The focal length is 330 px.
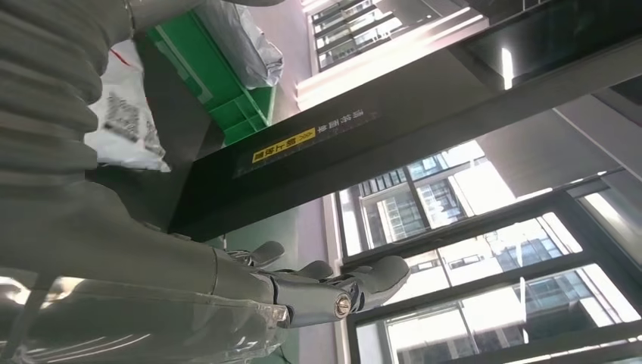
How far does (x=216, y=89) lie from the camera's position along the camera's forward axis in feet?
1.998

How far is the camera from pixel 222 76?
0.596 m

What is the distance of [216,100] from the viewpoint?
0.621 m

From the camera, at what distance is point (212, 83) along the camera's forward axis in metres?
0.603

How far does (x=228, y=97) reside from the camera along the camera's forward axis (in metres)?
0.619

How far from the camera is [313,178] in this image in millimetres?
356

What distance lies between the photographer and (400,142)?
33.3 cm

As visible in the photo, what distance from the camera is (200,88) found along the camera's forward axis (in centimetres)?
60.7
